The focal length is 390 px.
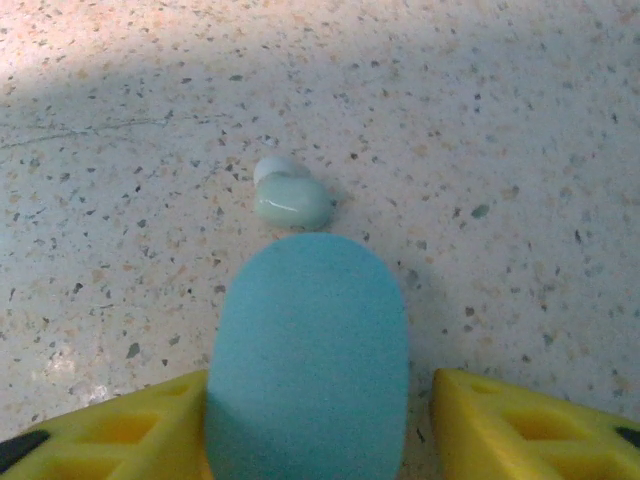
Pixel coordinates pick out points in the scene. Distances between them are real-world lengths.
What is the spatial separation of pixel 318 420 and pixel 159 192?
0.290 feet

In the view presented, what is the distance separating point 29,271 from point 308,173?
0.092m

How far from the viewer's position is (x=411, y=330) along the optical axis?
4.04 inches

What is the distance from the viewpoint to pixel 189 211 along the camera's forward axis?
12.2 cm

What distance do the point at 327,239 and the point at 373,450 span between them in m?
0.044

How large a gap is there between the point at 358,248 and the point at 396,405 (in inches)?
1.31

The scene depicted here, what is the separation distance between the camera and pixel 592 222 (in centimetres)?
10.8

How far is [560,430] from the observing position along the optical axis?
70 millimetres

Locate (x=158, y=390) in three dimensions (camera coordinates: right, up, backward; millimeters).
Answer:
(-33, -30, -80)

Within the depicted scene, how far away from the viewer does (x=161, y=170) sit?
129 millimetres

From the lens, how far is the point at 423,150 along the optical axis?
0.122 m

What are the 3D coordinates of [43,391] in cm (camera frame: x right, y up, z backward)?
(-7.6, -4.0, -10.6)

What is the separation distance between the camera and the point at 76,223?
12.5 centimetres

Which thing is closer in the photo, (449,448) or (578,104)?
(449,448)

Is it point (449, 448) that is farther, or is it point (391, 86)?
point (391, 86)

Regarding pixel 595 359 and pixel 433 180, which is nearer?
pixel 595 359

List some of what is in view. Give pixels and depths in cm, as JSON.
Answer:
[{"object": "teal charging case", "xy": [305, 350], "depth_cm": 7.9}]

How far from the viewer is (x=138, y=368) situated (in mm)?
106
